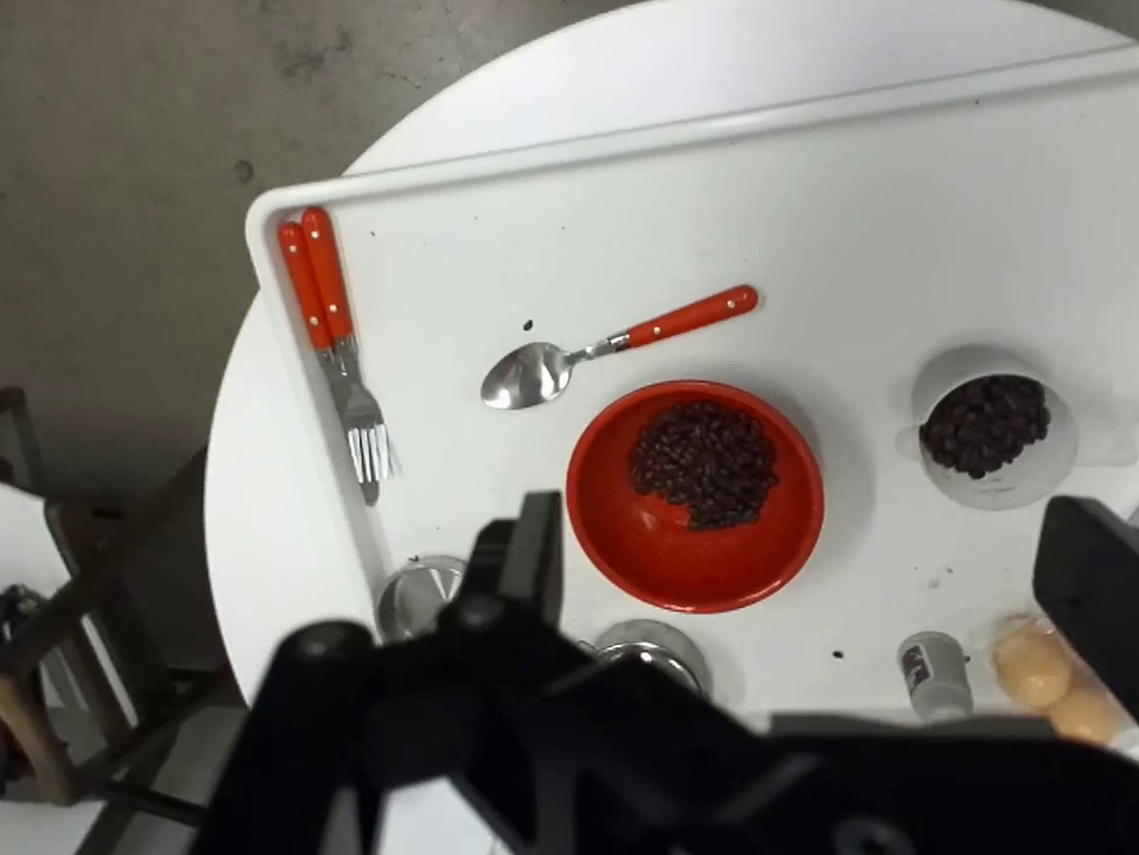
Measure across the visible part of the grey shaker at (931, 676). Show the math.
True size ≈ 4.3 cm
Opposite edges: (904, 681), (966, 670)
Size in the image = √((966 - 904)² + (681 - 670)²) = 63 px
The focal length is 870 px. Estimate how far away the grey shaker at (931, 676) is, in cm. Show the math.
Depth = focal length × true size / size in the image = 870 × 4.3 / 63 = 59.4 cm
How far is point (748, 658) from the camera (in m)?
0.670
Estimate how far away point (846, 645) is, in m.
0.645
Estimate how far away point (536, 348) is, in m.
0.607
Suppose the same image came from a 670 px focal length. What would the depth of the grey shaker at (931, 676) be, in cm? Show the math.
Depth = focal length × true size / size in the image = 670 × 4.3 / 63 = 45.7 cm
